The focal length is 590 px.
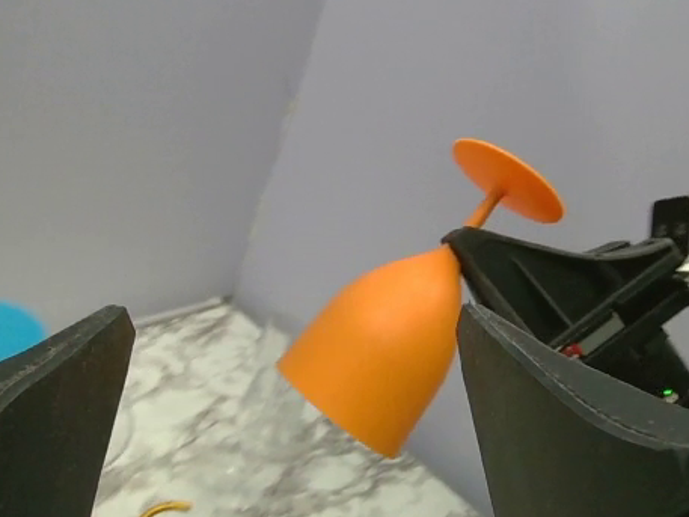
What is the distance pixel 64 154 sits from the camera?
69.1cm

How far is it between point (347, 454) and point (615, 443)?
80.7 cm

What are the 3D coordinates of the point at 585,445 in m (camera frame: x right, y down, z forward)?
(0.033, 0.025, 0.082)

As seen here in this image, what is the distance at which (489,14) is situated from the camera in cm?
75.0

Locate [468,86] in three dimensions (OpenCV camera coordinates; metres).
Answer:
(0.163, -0.228, 0.783)

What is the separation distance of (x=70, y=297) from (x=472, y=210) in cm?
57.4

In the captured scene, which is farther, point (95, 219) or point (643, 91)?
point (95, 219)

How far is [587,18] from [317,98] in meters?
0.410

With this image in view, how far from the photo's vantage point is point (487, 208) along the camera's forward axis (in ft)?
1.129

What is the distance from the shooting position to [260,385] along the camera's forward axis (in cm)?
90.5

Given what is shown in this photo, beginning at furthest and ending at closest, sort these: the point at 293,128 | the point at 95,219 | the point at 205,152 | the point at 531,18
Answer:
the point at 293,128 > the point at 205,152 > the point at 95,219 > the point at 531,18

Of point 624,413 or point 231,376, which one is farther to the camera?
point 231,376

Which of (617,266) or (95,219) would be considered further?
(95,219)

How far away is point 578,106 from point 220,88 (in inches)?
18.63

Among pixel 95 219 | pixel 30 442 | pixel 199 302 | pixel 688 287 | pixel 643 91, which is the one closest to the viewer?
pixel 30 442

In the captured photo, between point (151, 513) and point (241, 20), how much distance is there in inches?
24.67

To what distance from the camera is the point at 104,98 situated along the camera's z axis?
695 millimetres

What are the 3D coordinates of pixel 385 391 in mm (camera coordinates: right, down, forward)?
(20, 67, 301)

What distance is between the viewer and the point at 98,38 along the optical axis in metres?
0.648

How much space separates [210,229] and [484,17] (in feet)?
1.726

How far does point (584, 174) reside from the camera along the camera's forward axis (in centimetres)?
71.8

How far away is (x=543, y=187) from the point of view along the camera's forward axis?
0.323 m

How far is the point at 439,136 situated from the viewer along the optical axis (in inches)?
32.34
